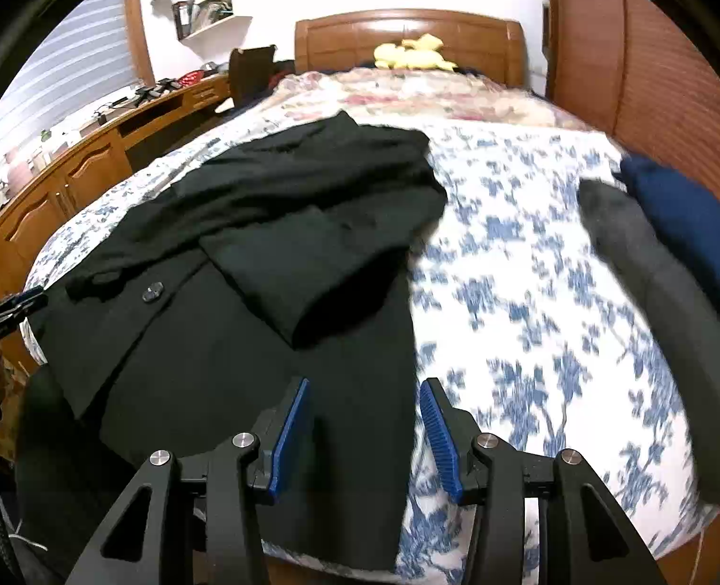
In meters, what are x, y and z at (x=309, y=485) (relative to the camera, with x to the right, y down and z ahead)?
(-0.023, 0.084, 0.109)

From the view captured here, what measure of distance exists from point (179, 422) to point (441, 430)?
0.130 m

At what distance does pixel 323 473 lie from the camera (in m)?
0.114

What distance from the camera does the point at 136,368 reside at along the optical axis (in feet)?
0.479

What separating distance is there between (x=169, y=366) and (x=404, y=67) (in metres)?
1.683

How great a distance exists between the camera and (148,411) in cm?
12.7

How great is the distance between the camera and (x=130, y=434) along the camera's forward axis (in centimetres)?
11.6

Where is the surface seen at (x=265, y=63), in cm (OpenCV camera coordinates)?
(-47.4, -114.9, 111.0)

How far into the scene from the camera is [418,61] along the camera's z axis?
1.203m

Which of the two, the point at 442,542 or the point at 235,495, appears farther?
the point at 442,542

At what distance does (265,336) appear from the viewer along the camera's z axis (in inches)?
6.55

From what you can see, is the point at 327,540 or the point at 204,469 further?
the point at 327,540

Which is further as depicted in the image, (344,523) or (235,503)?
(344,523)

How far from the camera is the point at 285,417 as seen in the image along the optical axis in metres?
0.087

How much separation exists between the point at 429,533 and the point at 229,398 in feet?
0.385

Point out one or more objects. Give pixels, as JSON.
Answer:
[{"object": "bed cover", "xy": [534, 296]}]

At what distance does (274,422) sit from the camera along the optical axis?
0.276 ft

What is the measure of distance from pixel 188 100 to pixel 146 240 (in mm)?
1583
